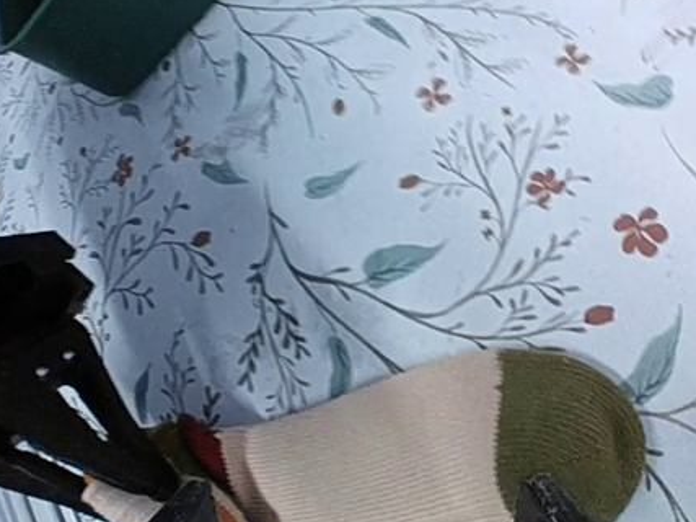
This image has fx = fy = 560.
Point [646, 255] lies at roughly 15.6 cm from the camera.
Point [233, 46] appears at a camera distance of 26.8 cm.
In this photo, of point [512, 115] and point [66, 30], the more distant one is point [66, 30].
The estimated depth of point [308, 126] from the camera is 23.1 cm.
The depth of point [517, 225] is 17.9 cm.
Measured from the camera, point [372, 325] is 19.6 cm away.
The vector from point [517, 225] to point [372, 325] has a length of 6.1 cm.
